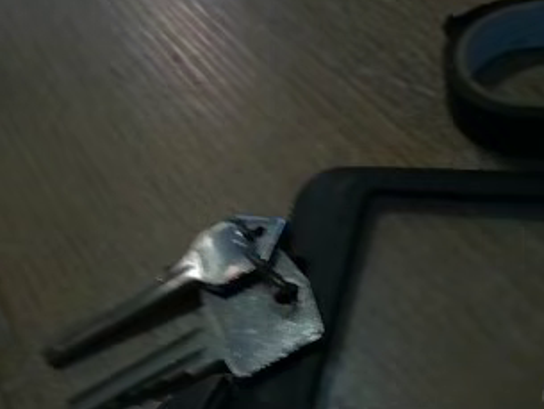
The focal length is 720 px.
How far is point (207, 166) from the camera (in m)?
0.168
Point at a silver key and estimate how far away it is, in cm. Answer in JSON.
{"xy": [238, 245], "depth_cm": 14.3}
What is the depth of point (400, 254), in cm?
14.2
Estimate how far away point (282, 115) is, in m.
0.173
